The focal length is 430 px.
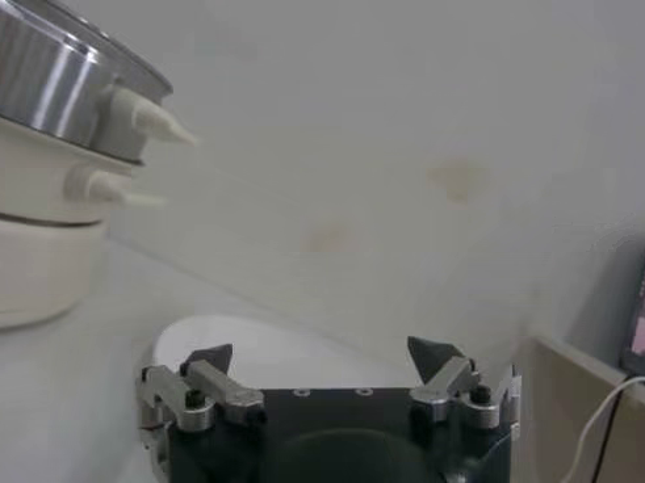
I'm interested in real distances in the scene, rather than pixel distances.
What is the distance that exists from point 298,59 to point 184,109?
0.616ft

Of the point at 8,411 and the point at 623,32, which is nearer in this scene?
the point at 8,411

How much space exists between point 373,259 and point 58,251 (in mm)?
484

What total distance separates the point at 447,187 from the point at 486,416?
585mm

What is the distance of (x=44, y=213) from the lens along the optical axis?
0.931 feet

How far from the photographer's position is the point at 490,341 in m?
0.750

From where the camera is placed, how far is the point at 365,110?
0.669 metres

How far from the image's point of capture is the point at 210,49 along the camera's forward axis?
645mm

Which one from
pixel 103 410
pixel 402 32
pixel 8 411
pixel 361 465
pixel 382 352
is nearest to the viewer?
pixel 361 465

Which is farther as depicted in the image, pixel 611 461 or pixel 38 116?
pixel 611 461

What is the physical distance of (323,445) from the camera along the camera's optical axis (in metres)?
0.134

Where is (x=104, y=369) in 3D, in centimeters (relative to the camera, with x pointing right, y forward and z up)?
(-16.7, 32.0, -9.8)

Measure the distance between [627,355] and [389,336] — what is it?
34.9 cm

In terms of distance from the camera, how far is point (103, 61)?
10.95 inches

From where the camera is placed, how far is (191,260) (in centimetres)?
66.7

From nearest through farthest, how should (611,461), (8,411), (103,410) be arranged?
1. (8,411)
2. (103,410)
3. (611,461)

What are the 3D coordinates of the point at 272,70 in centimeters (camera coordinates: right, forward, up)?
(-7.6, 65.0, 25.7)

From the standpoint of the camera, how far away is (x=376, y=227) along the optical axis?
697 millimetres

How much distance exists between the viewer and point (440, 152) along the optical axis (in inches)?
27.23

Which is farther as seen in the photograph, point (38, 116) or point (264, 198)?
point (264, 198)

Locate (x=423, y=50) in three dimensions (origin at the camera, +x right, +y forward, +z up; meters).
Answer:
(0.153, 0.666, 0.289)

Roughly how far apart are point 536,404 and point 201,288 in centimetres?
56.1

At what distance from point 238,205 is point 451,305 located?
387 millimetres
